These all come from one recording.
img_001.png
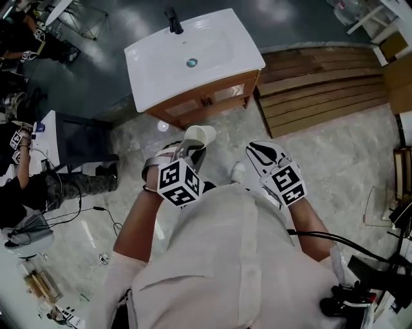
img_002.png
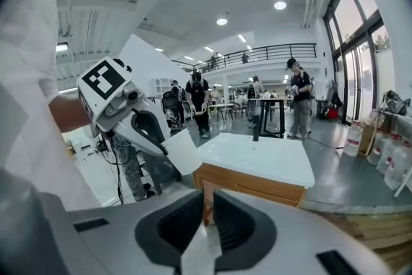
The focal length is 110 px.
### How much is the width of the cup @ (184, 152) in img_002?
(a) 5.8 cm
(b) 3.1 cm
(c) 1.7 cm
a

